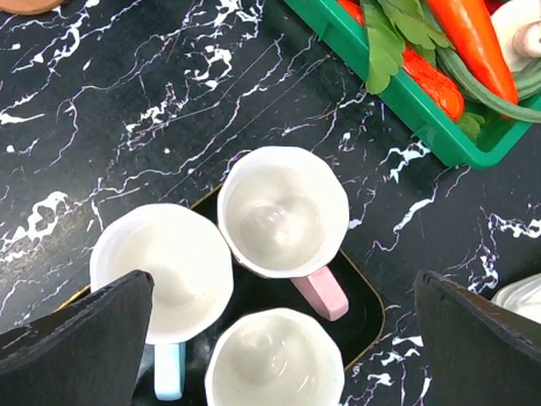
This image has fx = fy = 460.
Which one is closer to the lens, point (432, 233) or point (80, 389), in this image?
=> point (80, 389)
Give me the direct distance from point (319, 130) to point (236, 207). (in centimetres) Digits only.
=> 16.1
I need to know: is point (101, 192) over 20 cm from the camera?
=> Yes.
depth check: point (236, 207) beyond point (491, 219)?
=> No.
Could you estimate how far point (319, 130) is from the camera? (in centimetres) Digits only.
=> 42.1
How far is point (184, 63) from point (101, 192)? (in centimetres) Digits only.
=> 13.6
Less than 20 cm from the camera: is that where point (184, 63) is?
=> No.
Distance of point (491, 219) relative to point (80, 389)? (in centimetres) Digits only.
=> 41.6
